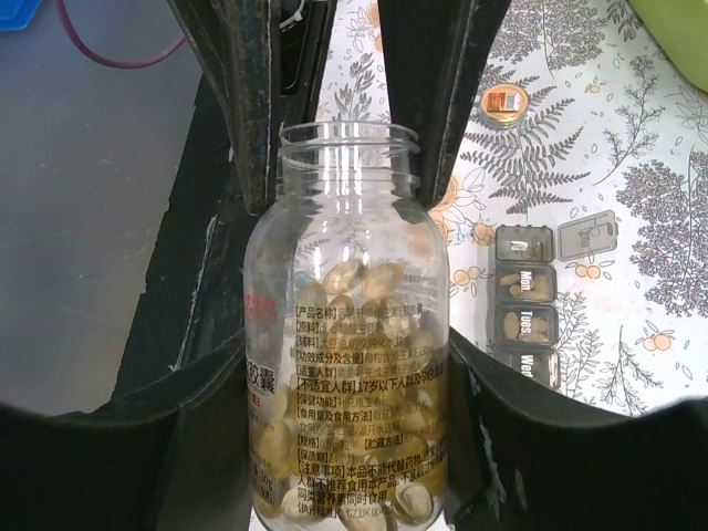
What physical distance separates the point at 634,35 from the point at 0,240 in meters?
0.630

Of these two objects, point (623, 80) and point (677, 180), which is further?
point (623, 80)

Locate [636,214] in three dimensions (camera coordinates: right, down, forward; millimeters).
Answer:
(206, -41, 313)

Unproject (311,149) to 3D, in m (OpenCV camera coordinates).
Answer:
(-0.009, -0.026, 0.095)

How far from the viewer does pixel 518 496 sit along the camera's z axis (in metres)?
0.065

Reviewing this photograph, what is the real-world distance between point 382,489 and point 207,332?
0.955 ft

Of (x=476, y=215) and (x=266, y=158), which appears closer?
(x=266, y=158)

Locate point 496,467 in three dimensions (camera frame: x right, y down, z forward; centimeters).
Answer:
(2.4, 3.4, 7.4)

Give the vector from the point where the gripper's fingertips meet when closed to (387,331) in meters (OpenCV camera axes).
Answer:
(0.008, -0.006, -0.058)

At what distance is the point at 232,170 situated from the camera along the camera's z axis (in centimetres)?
40.6

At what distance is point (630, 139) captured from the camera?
0.335 meters

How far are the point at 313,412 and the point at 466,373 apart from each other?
0.034m

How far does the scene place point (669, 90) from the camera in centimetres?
34.2

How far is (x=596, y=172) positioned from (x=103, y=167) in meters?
0.462

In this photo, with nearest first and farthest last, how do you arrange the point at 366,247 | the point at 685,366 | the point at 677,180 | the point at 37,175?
the point at 366,247 → the point at 685,366 → the point at 677,180 → the point at 37,175

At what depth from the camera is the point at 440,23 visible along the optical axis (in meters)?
0.091

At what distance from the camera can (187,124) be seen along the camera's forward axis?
442 mm

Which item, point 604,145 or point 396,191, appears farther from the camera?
point 604,145

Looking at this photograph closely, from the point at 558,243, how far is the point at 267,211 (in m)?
0.268

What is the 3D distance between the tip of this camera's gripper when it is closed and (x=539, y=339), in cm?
17.7

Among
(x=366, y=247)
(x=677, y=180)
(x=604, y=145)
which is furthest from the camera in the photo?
(x=604, y=145)

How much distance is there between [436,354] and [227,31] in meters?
0.080

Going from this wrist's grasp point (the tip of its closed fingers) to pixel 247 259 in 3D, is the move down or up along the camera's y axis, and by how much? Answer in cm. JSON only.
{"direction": "up", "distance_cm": 2.2}

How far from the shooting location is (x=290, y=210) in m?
0.098

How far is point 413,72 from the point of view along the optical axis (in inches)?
3.92

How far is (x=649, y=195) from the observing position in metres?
0.316

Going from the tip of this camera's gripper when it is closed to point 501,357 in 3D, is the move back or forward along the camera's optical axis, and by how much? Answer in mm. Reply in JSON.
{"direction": "forward", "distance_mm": 131}
